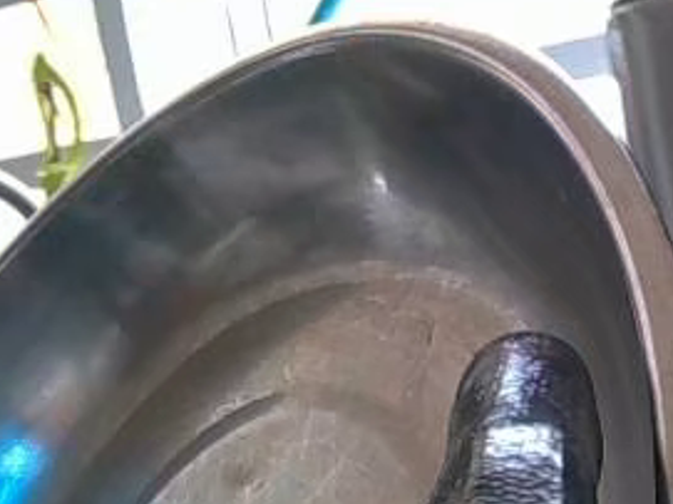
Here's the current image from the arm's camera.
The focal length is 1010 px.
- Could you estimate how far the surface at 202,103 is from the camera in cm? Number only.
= 18.3
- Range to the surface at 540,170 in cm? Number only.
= 12.4
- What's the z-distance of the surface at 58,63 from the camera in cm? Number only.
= 63.7
